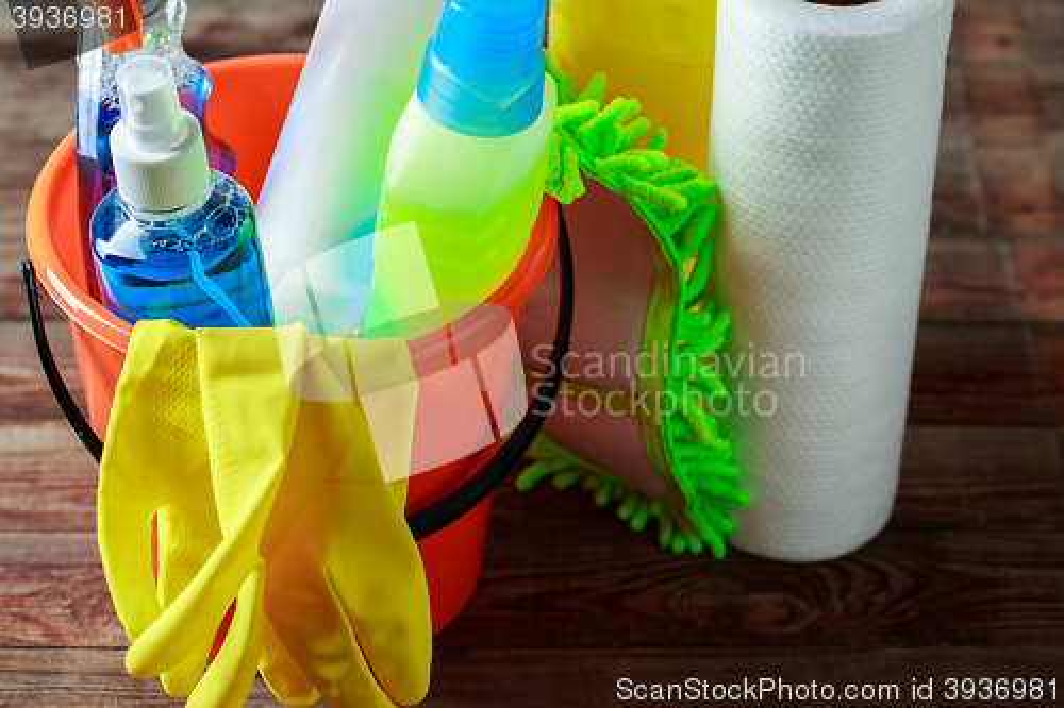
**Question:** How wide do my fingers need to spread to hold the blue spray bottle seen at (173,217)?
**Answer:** 6.6cm.

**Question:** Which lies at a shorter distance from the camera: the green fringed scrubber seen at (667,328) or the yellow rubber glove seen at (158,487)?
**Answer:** The yellow rubber glove.

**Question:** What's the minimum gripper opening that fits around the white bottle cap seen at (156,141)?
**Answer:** 3.6cm.

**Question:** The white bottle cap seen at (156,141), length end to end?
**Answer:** 6.1cm.

